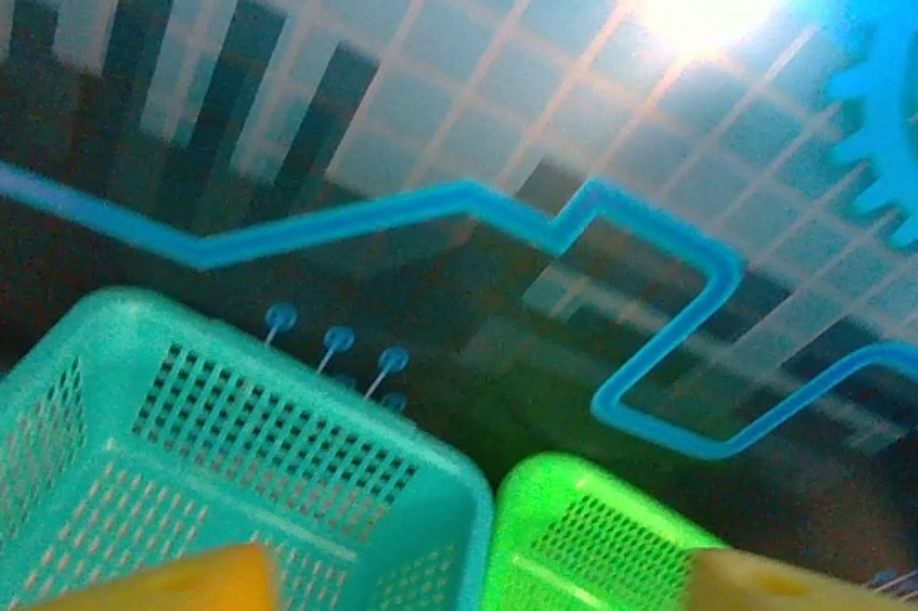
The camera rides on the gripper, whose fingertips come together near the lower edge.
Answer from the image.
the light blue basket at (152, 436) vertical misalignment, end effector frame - Down 19 centimeters
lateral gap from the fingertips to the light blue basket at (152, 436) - Left 20 centimeters
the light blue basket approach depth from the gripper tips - 29 centimeters
